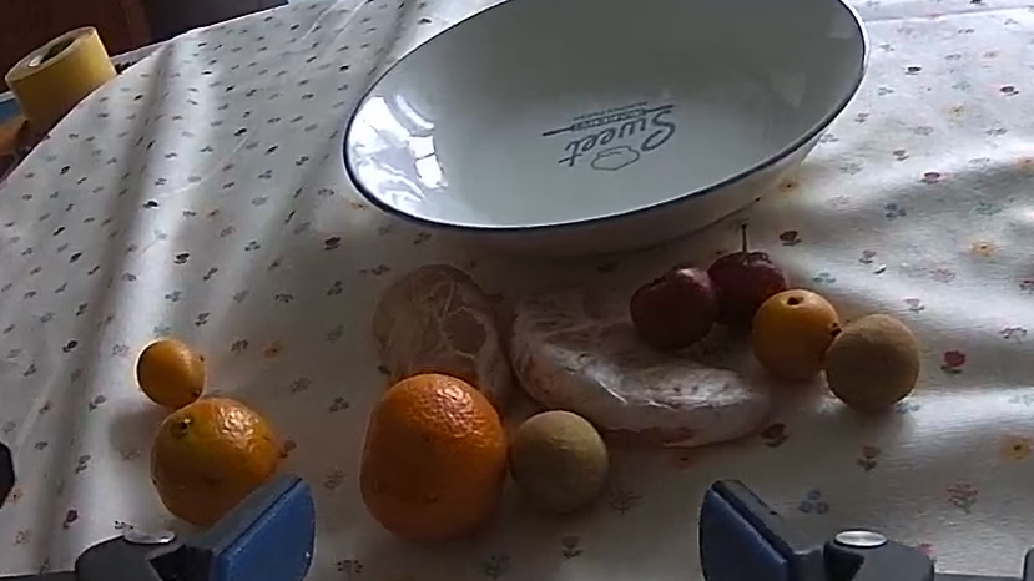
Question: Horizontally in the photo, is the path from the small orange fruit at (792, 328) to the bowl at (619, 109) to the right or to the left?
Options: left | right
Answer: left

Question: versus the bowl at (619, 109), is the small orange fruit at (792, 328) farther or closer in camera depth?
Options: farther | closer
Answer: closer

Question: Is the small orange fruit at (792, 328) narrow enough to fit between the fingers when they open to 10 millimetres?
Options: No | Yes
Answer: No

